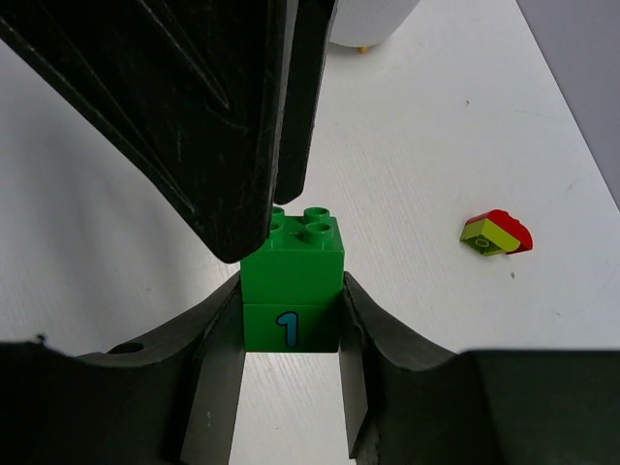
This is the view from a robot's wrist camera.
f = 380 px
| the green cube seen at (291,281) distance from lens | 118 mm |
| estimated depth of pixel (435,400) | 46 mm |
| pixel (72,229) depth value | 285 mm |
